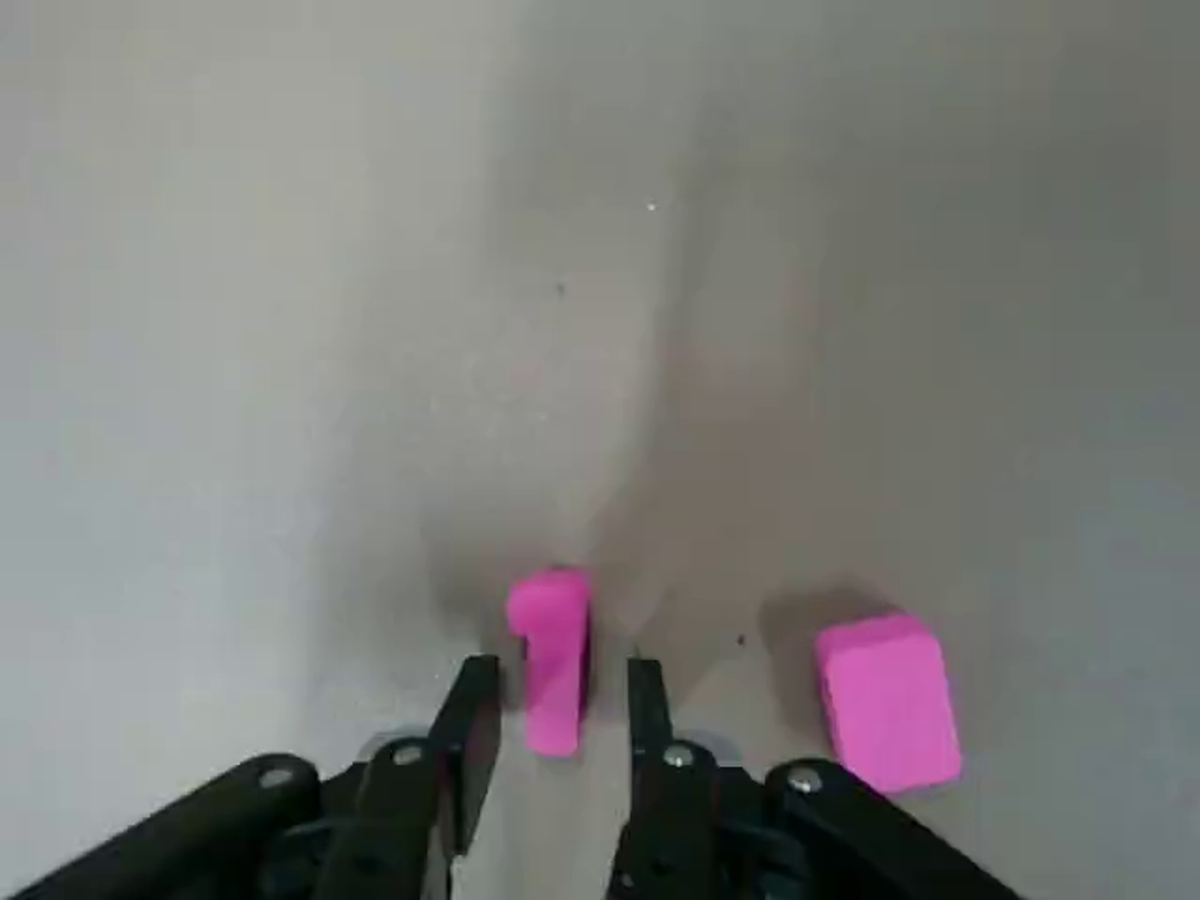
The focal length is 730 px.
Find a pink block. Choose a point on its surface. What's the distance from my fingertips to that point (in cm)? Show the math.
Where the fingertips would meet: pixel (564, 696), depth ~ 15.6 cm
Pink block: pixel (885, 692), depth ~ 14.5 cm
Forward = object depth - fingertip depth = 14.5 - 15.6 = -1.1 cm
Right of the fingertips ~ 6.5 cm
Down from the fingertips ~ -0.4 cm
Straight-line distance = sqrt(forward**2 + right**2 + down**2) = sqrt((-1.1)**2 + 6.5**2 + (-0.4)**2) = 6.6 cm
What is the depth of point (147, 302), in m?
0.154
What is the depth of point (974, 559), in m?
0.152
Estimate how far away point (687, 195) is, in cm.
14.4
